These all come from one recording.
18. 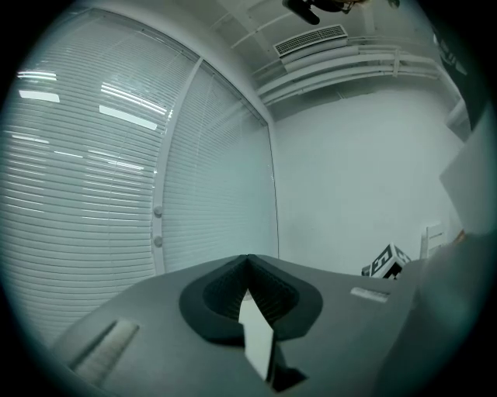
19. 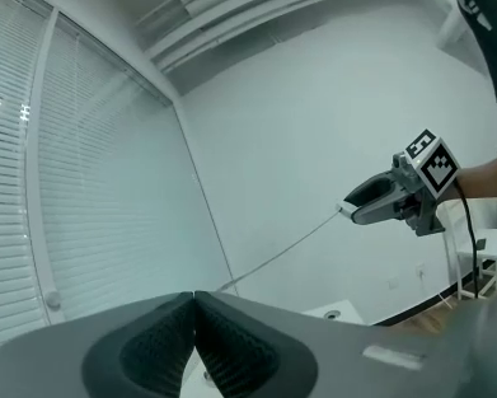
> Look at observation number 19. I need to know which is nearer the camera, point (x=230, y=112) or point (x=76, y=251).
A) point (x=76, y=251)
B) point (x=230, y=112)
A
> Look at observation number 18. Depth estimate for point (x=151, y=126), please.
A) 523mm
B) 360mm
B
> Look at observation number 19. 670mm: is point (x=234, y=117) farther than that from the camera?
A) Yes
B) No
A
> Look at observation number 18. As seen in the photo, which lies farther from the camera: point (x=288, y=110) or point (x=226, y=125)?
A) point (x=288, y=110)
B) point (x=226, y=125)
A
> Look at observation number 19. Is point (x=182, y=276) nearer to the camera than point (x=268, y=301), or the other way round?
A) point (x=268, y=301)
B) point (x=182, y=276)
B
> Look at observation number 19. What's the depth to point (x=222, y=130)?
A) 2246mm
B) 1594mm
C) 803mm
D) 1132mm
B
